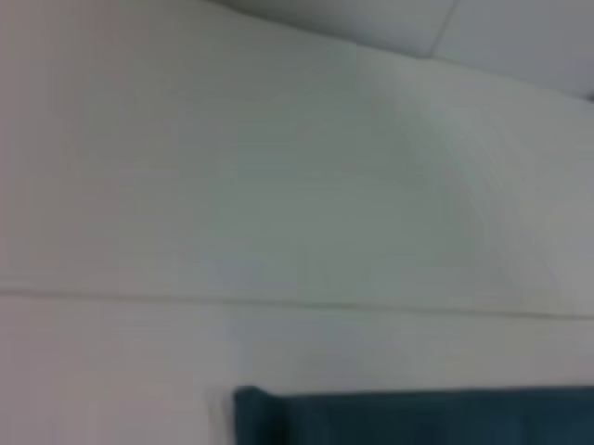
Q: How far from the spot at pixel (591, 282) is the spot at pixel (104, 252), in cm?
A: 43.5 cm
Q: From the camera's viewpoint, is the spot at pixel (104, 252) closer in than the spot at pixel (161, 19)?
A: Yes
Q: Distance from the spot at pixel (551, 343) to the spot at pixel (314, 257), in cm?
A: 19.3 cm
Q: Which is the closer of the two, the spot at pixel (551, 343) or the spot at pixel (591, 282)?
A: The spot at pixel (551, 343)
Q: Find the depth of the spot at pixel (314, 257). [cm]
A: 41.9 cm
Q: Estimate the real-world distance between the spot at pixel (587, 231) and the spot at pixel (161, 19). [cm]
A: 55.0 cm
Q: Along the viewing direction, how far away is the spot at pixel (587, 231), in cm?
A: 61.8 cm
